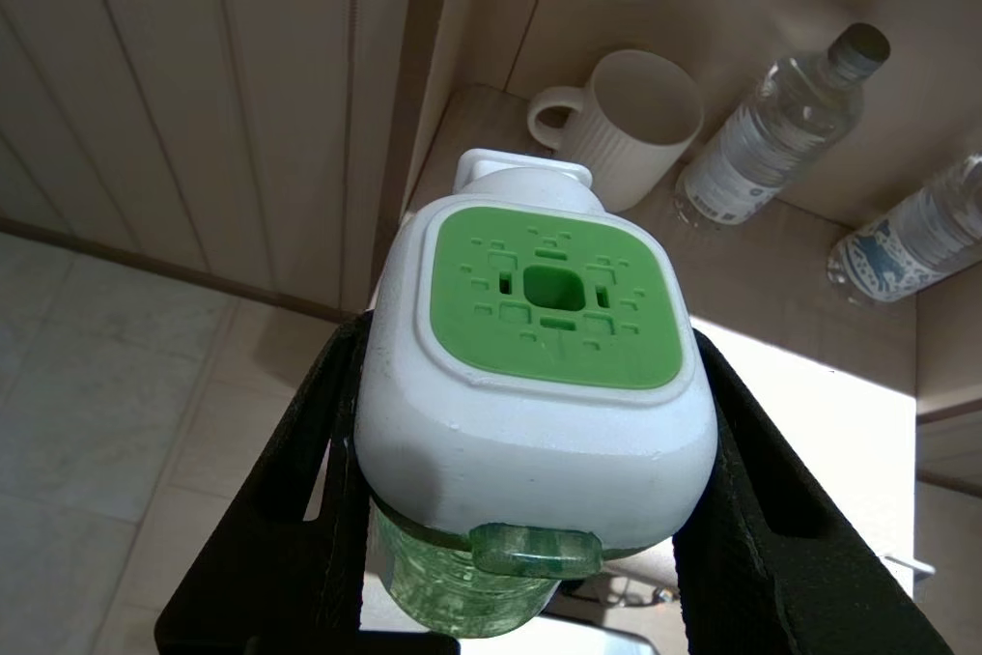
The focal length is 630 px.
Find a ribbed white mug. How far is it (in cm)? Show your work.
Location: (629, 131)
Opposite edges: (587, 82), (671, 165)
Size in pixels = √((671 − 587)² + (165 − 82)²) = 118 px
Physical size ≈ 8.7 cm
Depth = focal length × physical size ÷ size in pixels = 630 × 8.7 ÷ 118 = 46.4 cm
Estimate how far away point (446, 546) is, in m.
0.096
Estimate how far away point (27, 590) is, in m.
0.996
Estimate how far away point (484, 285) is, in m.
0.098
